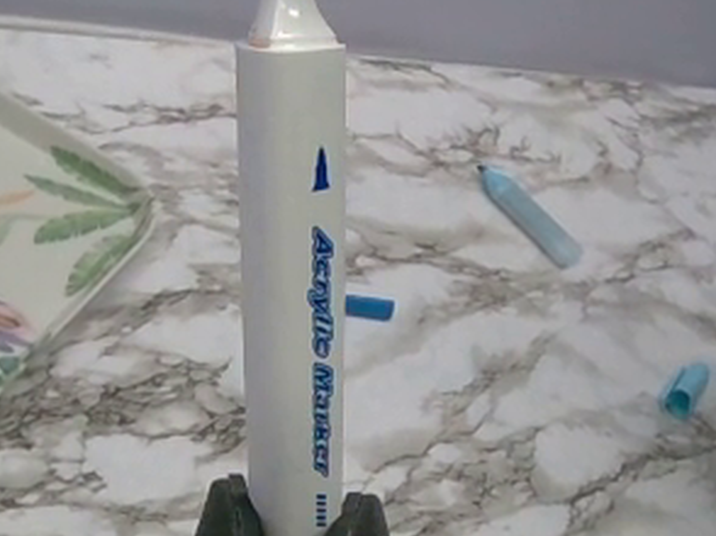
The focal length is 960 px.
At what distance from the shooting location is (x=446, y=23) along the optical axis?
0.809 m

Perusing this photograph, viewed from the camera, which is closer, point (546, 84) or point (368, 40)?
point (368, 40)

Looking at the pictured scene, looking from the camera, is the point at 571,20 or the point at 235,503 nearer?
the point at 235,503

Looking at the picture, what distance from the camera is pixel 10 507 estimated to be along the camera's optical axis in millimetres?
443

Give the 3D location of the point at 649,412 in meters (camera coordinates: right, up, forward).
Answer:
(0.194, -0.097, 0.631)

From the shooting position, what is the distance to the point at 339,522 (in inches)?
4.86

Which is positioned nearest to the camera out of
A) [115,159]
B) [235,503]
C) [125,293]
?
[235,503]

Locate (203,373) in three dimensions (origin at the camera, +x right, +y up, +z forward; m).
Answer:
(-0.087, -0.060, 0.532)

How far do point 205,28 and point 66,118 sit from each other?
15.8cm

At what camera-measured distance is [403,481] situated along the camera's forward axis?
529 millimetres

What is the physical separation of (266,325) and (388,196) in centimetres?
57.7

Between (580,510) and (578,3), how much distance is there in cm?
46.2

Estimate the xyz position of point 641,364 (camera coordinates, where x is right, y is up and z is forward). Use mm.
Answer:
(197, -68, 660)

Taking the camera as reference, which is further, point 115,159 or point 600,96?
point 600,96

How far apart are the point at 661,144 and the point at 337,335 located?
2.614 ft

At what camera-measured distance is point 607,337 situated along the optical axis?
66.5 centimetres

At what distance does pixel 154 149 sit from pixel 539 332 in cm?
28.3

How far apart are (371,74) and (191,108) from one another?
165 mm

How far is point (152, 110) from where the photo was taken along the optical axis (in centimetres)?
66.3

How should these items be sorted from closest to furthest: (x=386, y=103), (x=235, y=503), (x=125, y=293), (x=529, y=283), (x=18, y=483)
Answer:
1. (x=235, y=503)
2. (x=18, y=483)
3. (x=125, y=293)
4. (x=529, y=283)
5. (x=386, y=103)

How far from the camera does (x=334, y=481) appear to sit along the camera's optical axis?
12.3 cm

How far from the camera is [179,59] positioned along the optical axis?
710mm

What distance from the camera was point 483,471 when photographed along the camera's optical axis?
0.552m
